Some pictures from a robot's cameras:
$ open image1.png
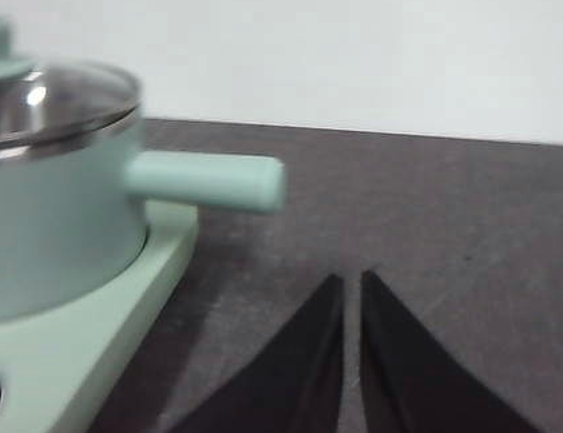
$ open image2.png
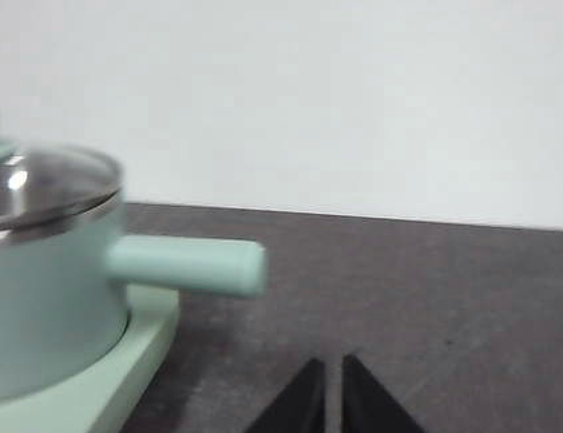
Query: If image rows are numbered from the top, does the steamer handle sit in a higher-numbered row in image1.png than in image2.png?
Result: no
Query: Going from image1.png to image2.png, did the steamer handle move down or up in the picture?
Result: down
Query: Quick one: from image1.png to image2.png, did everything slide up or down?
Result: down
